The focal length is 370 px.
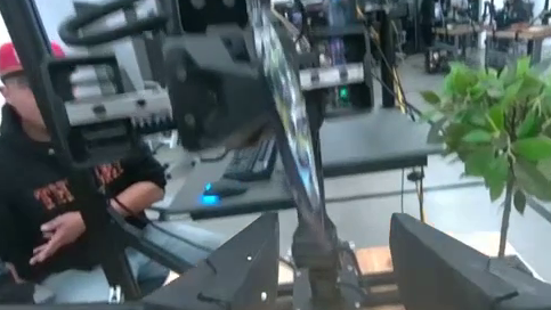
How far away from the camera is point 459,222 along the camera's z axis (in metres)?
2.327

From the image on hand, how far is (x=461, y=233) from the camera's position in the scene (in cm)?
222.0

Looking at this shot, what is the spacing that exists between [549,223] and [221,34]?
2.654 meters

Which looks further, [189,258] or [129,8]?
[189,258]

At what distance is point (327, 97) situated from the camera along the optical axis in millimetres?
243

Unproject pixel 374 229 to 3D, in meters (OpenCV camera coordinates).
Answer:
(0.660, 0.496, 2.401)

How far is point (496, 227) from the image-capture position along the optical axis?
7.252 feet

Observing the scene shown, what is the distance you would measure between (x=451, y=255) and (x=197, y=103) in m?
0.151

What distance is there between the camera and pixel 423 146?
3.207ft

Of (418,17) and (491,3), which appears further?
(418,17)

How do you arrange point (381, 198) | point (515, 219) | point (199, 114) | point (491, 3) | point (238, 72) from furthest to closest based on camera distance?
point (491, 3)
point (381, 198)
point (515, 219)
point (199, 114)
point (238, 72)

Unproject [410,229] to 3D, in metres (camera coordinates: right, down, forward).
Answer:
(0.034, 0.019, 0.089)

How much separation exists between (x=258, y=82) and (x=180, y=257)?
0.578m

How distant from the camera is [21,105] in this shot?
0.787 metres

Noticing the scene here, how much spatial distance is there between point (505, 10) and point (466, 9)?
0.494m

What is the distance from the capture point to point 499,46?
4.666 metres

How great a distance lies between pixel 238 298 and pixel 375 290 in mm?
694

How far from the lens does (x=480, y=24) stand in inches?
187.02

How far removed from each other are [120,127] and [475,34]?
564.9cm

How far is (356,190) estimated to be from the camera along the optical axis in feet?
9.688

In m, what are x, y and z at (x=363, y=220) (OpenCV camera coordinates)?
(0.614, 0.458, 2.531)

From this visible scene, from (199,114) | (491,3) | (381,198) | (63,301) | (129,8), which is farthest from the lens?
(491,3)

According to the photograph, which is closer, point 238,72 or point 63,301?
point 238,72
